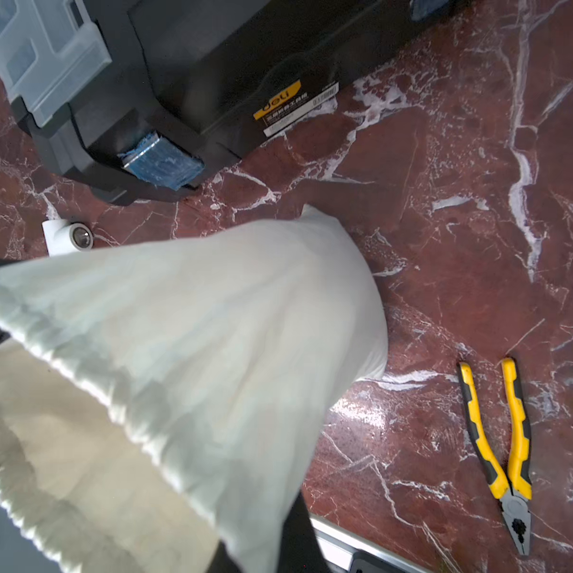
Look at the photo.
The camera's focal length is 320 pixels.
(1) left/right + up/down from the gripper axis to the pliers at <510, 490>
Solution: 0.235 m right, 0.219 m down
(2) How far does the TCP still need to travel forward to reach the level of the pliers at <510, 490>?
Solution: 0.133 m
